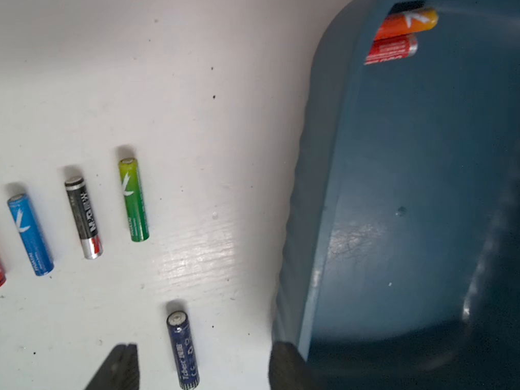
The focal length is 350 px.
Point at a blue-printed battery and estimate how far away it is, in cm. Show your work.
Position in the image: (19, 203)
Opposite edges: (16, 195), (45, 274)
Size in the image = √((45 - 16)² + (274 - 195)²) = 84 px
Actual size ≈ 4.4 cm
Distance from the camera = focal length × actual size / size in the image = 350 × 4.4 / 84 = 18.3 cm
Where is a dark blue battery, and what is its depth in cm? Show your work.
Position in the image: (183, 349)
Opposite edges: (175, 311), (191, 389)
Size in the image = √((191 - 175)² + (389 - 311)²) = 80 px
Actual size ≈ 5.0 cm
Distance from the camera = focal length × actual size / size in the image = 350 × 5.0 / 80 = 21.9 cm
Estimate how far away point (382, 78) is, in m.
0.18
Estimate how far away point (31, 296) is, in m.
0.20
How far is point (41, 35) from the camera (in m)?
0.17
